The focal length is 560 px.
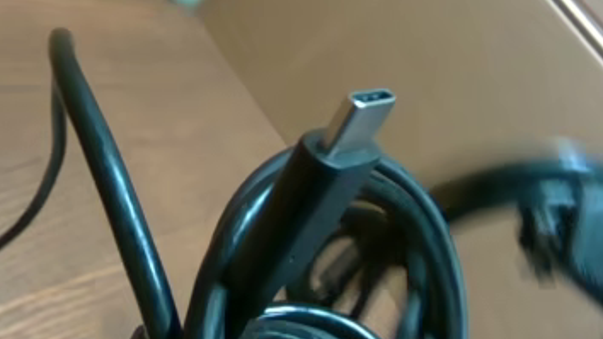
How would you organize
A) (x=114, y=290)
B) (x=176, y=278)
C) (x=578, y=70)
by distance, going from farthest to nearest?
(x=578, y=70) → (x=176, y=278) → (x=114, y=290)

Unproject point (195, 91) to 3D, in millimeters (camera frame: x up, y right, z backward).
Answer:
(118, -161, -821)

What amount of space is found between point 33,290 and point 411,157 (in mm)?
606

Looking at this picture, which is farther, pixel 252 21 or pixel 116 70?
pixel 252 21

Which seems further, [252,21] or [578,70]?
[252,21]

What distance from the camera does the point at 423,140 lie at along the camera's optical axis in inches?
34.20

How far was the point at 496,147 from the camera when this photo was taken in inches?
32.83

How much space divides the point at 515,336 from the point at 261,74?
0.56 meters

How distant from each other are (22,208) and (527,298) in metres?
0.71

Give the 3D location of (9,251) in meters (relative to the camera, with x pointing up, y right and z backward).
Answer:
(-0.068, -0.240, -0.424)

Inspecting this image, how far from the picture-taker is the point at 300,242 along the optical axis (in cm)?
8.6

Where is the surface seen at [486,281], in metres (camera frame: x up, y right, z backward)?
(-0.166, 0.267, -0.877)

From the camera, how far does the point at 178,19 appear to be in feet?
3.00

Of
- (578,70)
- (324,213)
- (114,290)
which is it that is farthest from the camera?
(578,70)

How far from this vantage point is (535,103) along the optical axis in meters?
0.81

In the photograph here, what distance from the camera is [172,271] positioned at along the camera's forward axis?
563mm

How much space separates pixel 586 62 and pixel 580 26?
0.05 meters

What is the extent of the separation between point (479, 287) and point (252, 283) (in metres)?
0.85

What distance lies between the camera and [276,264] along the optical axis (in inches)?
3.43

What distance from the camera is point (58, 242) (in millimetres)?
468

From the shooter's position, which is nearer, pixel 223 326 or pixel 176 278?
pixel 223 326

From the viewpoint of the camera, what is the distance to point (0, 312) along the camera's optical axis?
388mm

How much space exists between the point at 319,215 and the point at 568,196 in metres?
0.08
